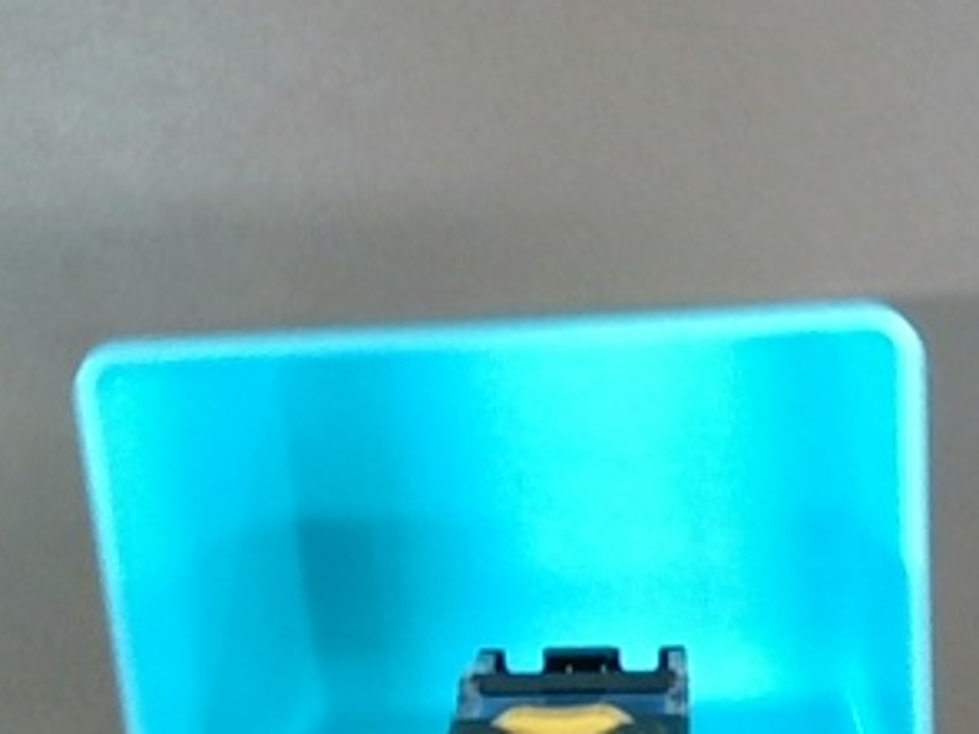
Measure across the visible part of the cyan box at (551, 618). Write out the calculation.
Real span ≈ 14.4 cm
Endpoints: (112, 629), (926, 610)
Span in pixels = √((926 − 112)² + (629 − 610)²) = 814 px
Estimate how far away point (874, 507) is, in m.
0.248
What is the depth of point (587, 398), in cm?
28.5
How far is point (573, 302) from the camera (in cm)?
28.4
